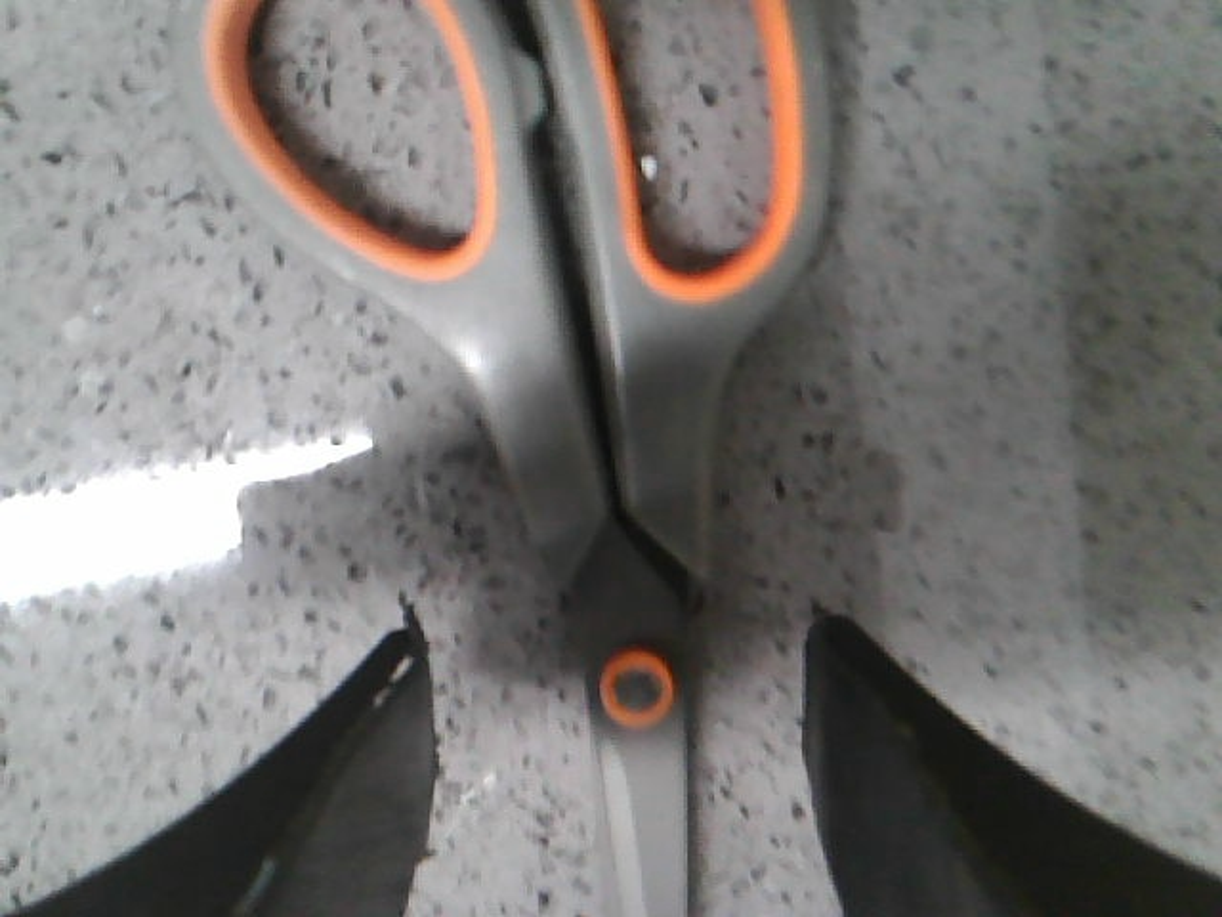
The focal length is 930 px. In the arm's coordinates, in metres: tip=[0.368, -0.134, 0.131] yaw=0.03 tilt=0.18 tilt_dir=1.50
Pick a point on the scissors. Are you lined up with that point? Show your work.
Scissors: at (600, 377)
Where the gripper would land: (620, 651)
Error right in the image ≈ -0.001 m
Error up in the image ≈ 0.039 m
Image right, in the arm's axes = (cos(yaw), sin(yaw)) = (cos(0.03), sin(0.03)) = (1.000, 0.030)
Image up, in the arm's axes = (-sin(yaw), cos(yaw)) = (-0.030, 1.000)
Move = error right × image right + error up × image up = -0.001 × (1.000, 0.030) + 0.039 × (-0.030, 1.000) = (-0.002, 0.039) m
New position = tip + move = (0.368, -0.134) + (-0.002, 0.039) = (0.366, -0.095) m
Distance to move = √((-0.002)² + 0.039²) = 0.039 m
Lined up (within 0.02 m)? 0.039 ≥ 0.02, so no
